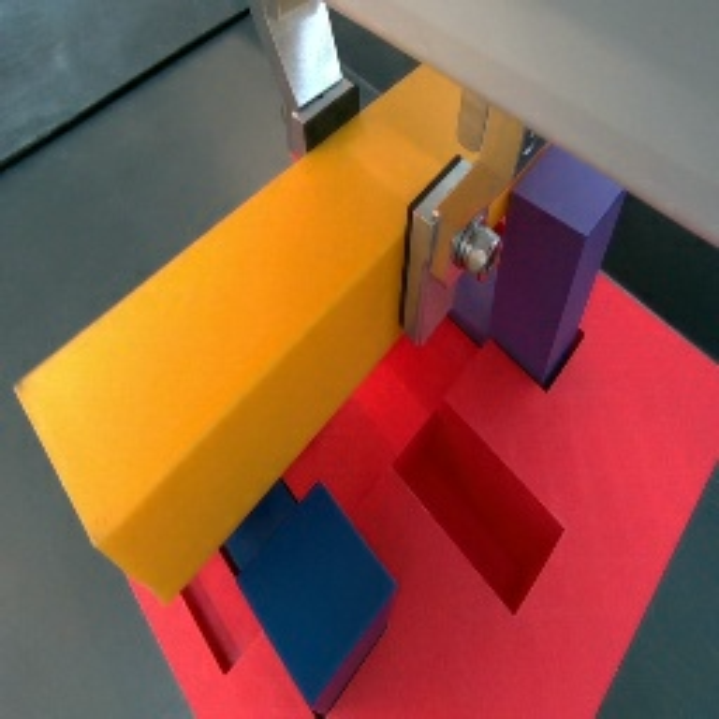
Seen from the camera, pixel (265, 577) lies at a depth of 0.114 meters.
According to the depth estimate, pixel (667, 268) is 0.259 meters from the camera.
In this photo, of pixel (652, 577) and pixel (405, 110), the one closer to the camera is pixel (405, 110).
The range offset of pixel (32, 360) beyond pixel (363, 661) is 0.120 meters.
